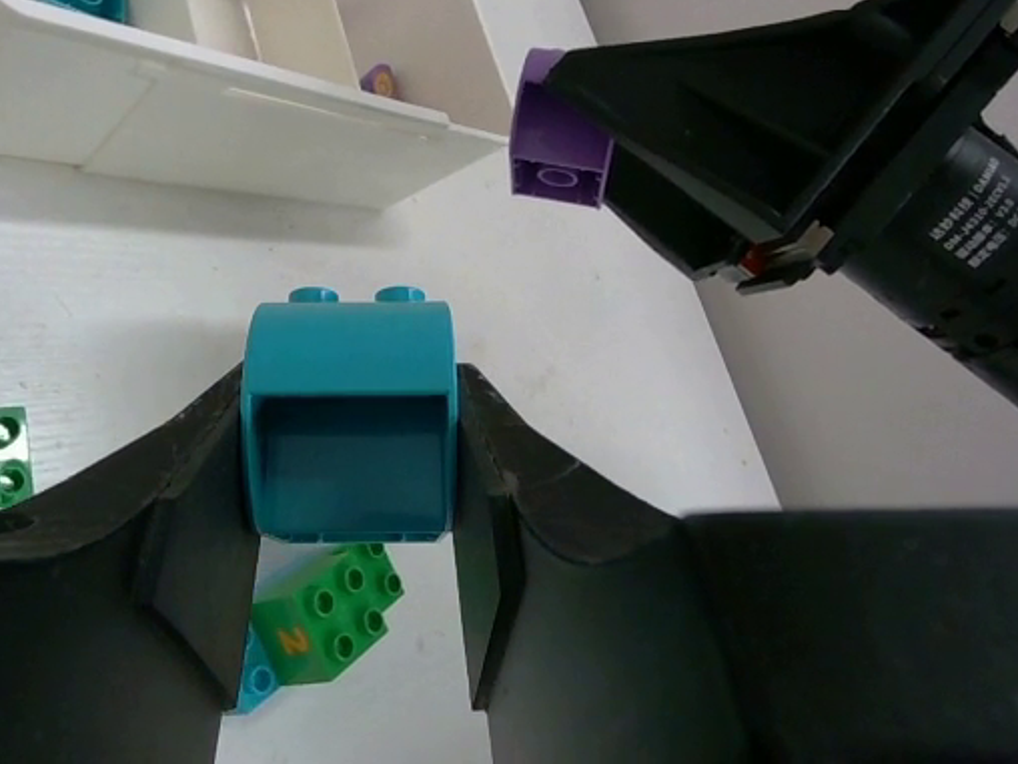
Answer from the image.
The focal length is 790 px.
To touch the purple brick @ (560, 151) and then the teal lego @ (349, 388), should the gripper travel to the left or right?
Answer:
Left.
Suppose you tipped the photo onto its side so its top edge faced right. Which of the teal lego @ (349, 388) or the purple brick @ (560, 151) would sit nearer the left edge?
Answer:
The teal lego.
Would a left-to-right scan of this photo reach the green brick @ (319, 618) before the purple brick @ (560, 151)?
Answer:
Yes.
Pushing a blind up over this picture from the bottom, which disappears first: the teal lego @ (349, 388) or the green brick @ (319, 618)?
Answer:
The green brick.
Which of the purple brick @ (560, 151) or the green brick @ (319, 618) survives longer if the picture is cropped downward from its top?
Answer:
The green brick.
